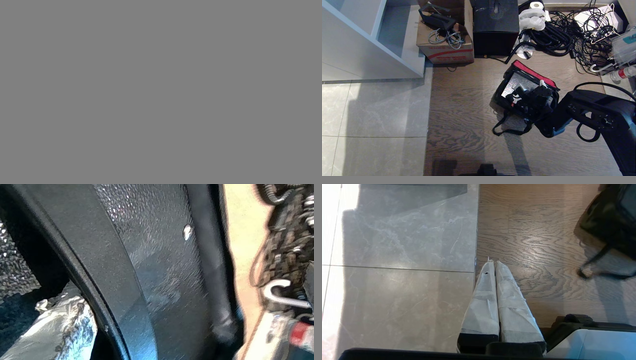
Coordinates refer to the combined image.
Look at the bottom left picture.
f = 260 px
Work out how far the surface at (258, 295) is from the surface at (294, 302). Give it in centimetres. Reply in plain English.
Best guess: 11.9 centimeters.
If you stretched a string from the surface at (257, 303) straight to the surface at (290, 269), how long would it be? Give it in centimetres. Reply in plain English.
That's roughly 13.5 centimeters.
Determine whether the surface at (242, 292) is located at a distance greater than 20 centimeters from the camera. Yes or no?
Yes
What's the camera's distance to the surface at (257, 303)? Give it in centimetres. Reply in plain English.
Looks like 54.7 centimeters.
